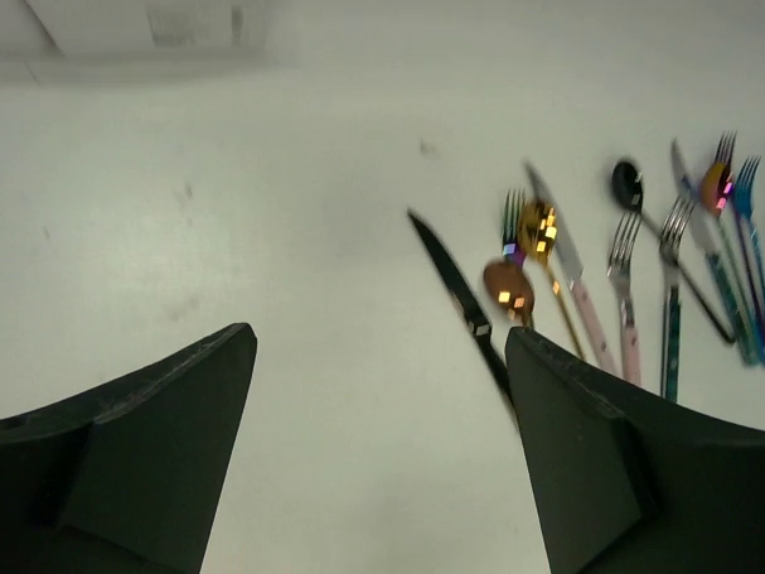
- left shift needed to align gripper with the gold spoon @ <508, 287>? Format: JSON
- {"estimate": false}
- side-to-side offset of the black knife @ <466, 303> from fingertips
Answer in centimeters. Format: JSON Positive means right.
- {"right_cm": 6.0}
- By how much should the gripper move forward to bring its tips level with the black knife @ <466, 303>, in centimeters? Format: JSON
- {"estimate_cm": 15.7}
